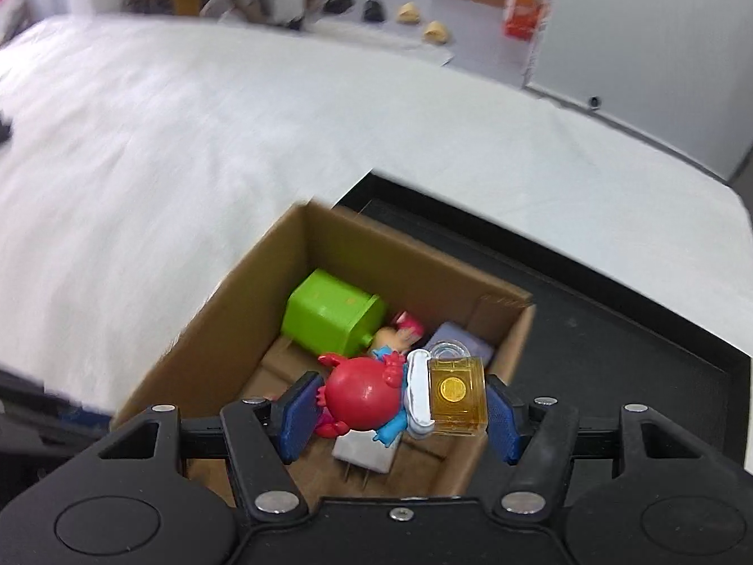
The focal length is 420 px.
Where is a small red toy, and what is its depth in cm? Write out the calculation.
Location: (359, 395)
Edges: (358, 430), (362, 356)
Size in pixels = sqrt((362 - 358)^2 + (430 - 356)^2) = 74 px
Actual size ≈ 2.4 cm
Distance from the camera = focal length * actual size / size in pixels = 420 * 2.4 / 74 = 13.6 cm
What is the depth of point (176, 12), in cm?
86.3
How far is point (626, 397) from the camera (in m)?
0.299
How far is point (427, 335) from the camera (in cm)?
28.1
